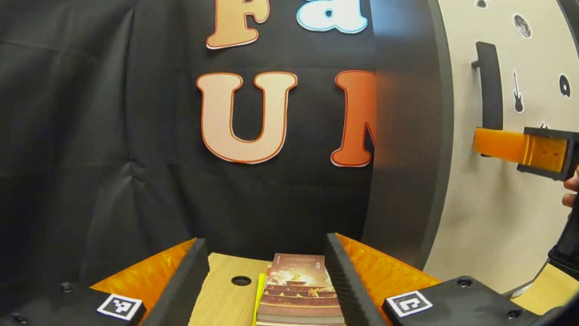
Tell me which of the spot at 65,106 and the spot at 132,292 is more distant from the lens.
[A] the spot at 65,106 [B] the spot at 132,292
A
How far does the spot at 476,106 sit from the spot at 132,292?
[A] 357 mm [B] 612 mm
A
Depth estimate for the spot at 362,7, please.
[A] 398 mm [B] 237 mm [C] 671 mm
C
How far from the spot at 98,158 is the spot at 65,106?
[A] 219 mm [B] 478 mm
A
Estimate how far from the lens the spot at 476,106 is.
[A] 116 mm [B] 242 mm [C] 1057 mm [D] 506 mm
B
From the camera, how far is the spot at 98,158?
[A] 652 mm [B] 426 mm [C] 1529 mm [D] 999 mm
A
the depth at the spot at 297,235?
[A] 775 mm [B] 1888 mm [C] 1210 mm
A
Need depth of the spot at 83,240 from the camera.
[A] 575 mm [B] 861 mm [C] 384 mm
A
